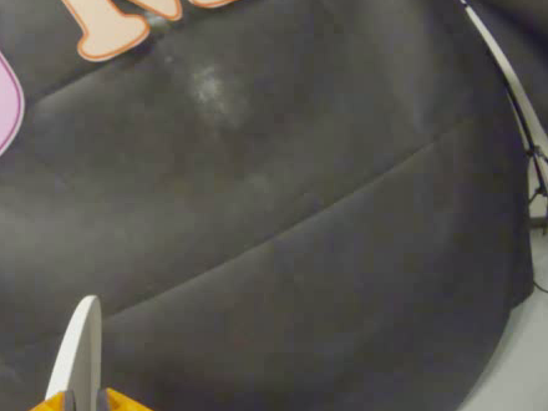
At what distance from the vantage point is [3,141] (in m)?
0.433

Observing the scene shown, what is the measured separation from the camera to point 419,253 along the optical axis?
1.946 feet

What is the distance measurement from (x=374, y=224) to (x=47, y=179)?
1.461 feet

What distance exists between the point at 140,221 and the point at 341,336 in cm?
33.9

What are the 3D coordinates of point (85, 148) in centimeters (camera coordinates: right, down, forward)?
(-23.1, -8.3, 45.5)

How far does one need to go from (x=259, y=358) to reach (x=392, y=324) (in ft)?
0.738

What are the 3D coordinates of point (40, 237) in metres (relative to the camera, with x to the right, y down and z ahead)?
(-0.285, 0.046, 0.433)

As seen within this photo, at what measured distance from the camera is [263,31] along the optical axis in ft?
1.724

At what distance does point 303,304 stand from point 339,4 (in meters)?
0.511

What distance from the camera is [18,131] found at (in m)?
0.439

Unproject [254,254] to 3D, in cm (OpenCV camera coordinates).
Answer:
(-2.2, 6.8, 49.5)

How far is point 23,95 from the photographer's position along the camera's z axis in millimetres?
443

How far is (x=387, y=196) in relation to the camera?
565 millimetres

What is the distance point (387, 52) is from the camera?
0.590 meters

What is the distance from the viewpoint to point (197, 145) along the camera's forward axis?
49.0 cm

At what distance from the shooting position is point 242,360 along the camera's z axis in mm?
491

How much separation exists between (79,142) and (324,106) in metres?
0.336

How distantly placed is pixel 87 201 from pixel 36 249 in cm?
9.8
